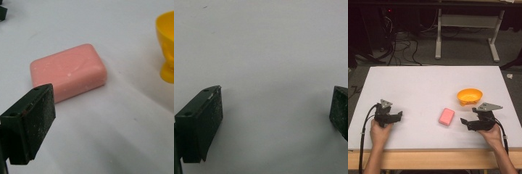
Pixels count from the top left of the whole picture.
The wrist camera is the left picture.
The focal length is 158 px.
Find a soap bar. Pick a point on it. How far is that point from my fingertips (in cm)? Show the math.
Where the fingertips would meet: pixel (115, 96), depth ~ 11.2 cm
Soap bar: pixel (69, 71), depth ~ 16.3 cm
Forward = object depth - fingertip depth = 16.3 - 11.2 = 5.1 cm
Right of the fingertips ~ -4.3 cm
Down from the fingertips ~ -2.3 cm
Distance = sqrt(forward**2 + right**2 + down**2) = sqrt(5.1**2 + (-4.3)**2 + (-2.3)**2) = 7.1 cm
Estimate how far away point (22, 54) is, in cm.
23.0
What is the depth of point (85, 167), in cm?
13.3
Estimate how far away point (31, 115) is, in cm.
7.0
